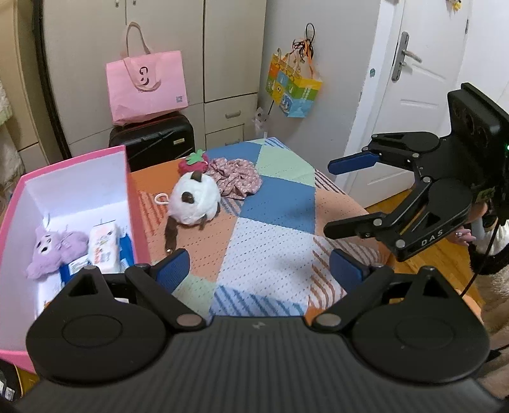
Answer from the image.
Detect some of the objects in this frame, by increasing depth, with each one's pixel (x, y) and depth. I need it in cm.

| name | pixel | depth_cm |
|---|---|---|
| white tissue pack | [103, 251] | 24.6 |
| blue plastic package | [126, 253] | 27.0 |
| white plush toy | [195, 199] | 31.8 |
| pink scrunchie | [236, 179] | 40.4 |
| red strawberry plush | [198, 161] | 41.3 |
| white door | [167, 25] | 74.3 |
| pink tote bag | [150, 85] | 78.0 |
| black suitcase | [168, 137] | 85.8 |
| colorful gift bag | [293, 83] | 87.1 |
| white wardrobe | [220, 42] | 93.8 |
| white door | [233, 37] | 95.9 |

